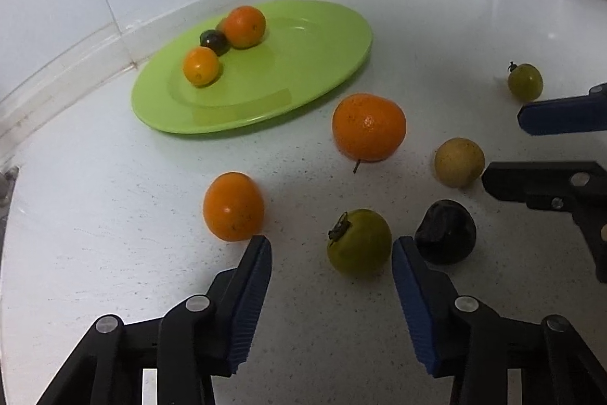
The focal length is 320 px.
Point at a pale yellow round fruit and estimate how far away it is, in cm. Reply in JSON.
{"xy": [460, 160], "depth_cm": 15.0}
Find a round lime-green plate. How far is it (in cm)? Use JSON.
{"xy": [313, 45], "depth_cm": 27.4}
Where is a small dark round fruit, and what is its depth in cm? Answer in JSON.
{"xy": [446, 235], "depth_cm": 12.2}
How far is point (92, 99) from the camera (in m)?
0.292
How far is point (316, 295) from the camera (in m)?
0.133
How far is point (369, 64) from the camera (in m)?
0.254
